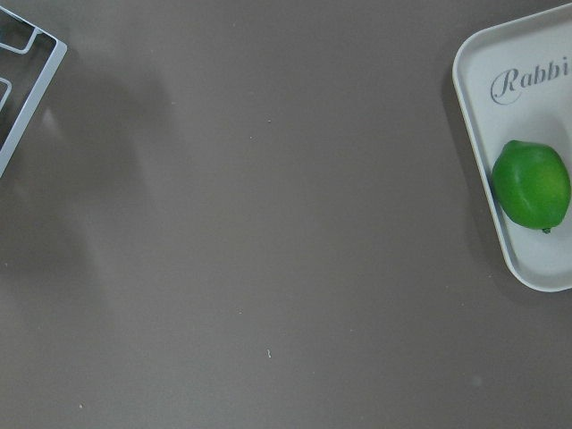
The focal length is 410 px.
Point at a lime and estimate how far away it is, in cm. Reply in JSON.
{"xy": [531, 179], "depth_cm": 30.8}
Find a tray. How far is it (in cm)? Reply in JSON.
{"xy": [513, 66], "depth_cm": 34.7}
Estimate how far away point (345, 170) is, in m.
0.367
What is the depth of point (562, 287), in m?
0.336
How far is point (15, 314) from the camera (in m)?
0.402
